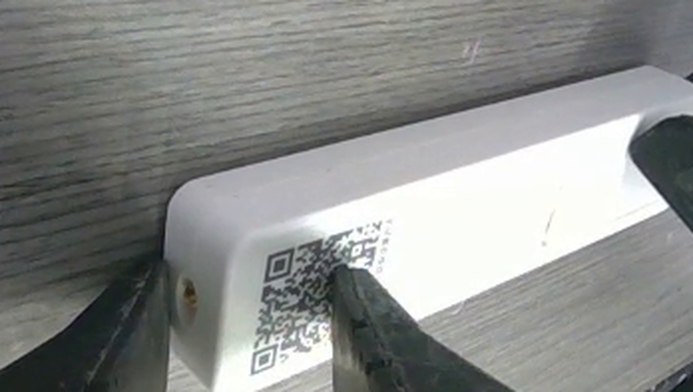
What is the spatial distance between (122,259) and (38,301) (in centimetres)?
1.5

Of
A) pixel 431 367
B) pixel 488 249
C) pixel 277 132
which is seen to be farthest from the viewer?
pixel 488 249

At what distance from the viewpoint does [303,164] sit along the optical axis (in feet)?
0.497

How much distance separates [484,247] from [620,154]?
0.148 ft

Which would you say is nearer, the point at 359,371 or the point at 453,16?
the point at 359,371

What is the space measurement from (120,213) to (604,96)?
0.119 meters

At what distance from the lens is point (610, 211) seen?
0.210 m

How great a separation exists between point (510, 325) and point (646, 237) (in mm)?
71

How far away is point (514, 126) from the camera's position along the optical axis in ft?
0.589

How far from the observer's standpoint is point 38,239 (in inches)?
5.00

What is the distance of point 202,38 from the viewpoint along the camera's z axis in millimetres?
128

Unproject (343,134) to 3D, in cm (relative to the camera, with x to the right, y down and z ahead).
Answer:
(-0.1, -1.2, 16.4)

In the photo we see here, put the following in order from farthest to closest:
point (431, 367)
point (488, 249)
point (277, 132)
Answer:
point (488, 249) → point (277, 132) → point (431, 367)

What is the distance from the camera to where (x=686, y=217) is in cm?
20.2

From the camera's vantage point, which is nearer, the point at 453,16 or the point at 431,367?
the point at 431,367

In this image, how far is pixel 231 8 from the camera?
0.423 ft

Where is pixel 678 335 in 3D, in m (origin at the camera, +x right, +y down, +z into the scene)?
(0.147, 0.062, 0.403)

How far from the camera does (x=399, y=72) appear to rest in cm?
16.5

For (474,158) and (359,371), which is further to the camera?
(474,158)

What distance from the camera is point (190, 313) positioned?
0.465 feet

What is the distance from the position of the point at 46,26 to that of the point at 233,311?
0.175 feet

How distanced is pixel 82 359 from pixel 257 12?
0.205 feet

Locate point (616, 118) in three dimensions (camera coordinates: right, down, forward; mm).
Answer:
(58, -17, 193)
